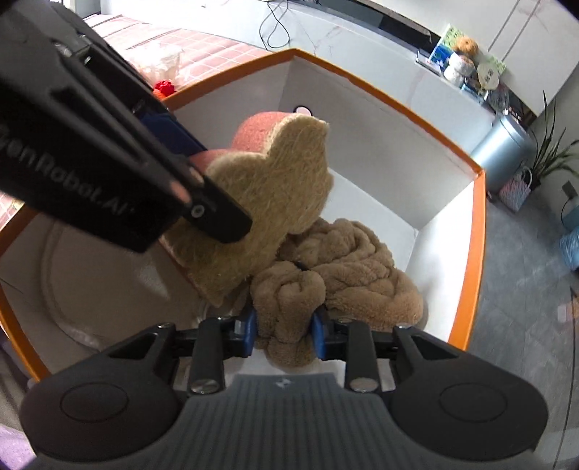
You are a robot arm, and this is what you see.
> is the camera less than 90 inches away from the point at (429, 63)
Yes
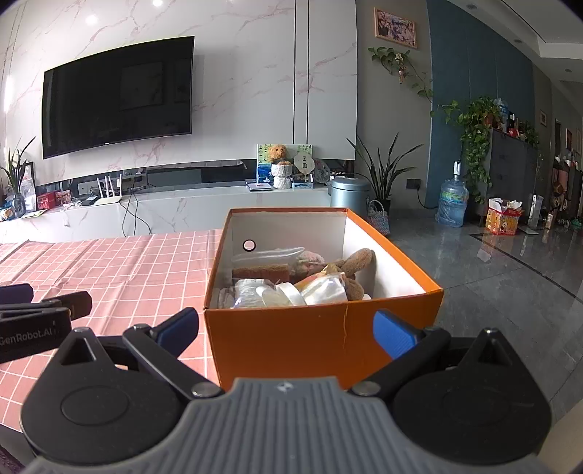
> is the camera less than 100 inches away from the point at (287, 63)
Yes
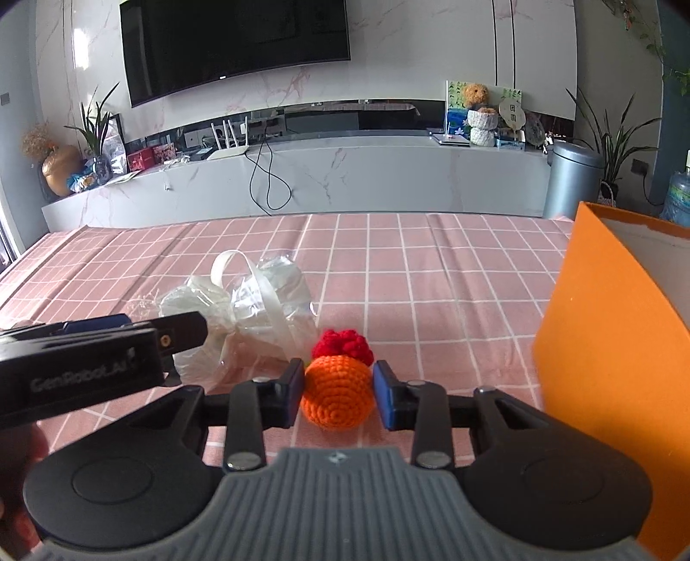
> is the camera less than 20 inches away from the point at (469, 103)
No
